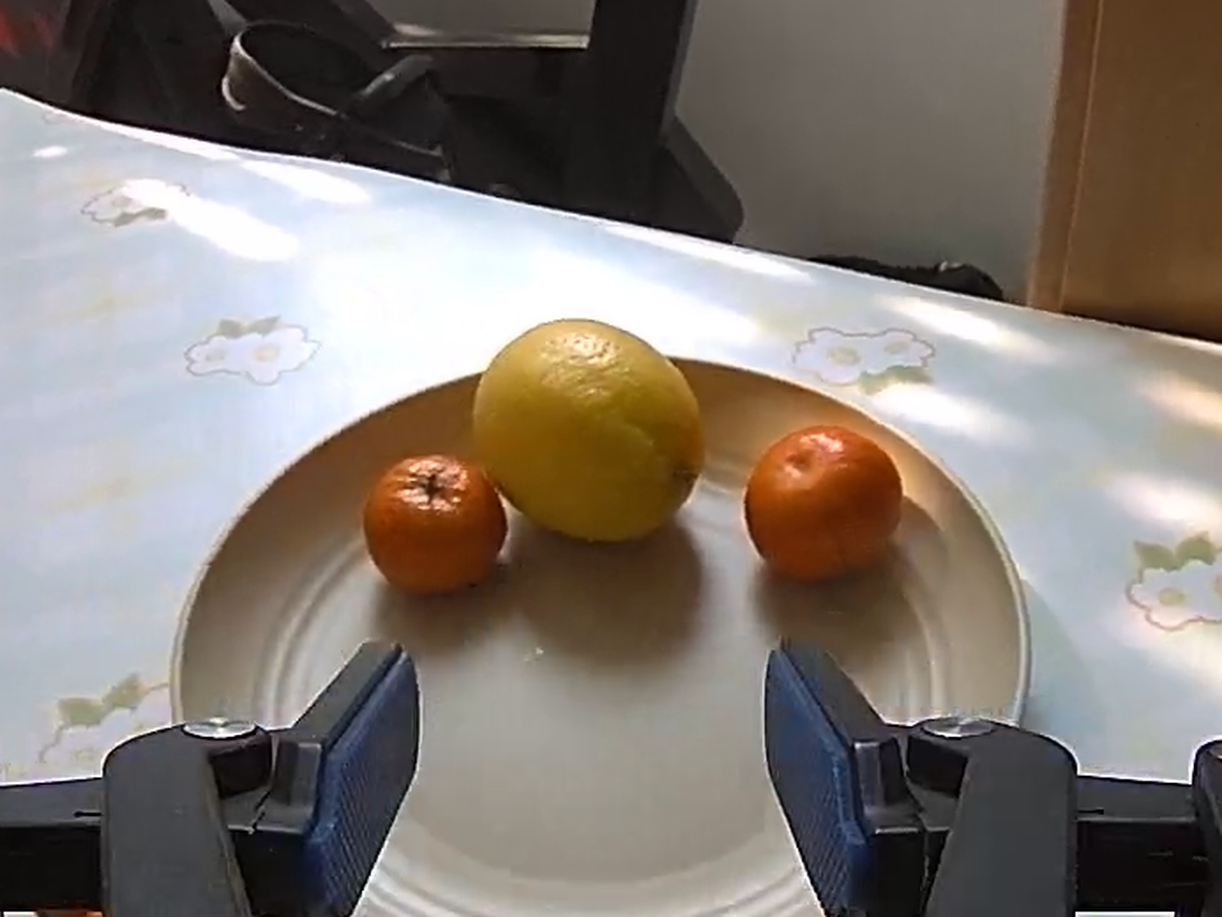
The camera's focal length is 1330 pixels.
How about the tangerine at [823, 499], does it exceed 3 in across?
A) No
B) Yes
A
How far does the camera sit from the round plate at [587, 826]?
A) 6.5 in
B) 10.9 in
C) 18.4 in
B
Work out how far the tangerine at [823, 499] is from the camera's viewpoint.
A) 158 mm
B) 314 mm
B
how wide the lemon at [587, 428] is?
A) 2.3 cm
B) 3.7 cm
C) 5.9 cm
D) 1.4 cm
C
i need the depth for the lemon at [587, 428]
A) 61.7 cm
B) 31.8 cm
B
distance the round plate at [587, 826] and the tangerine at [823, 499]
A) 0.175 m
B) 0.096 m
B
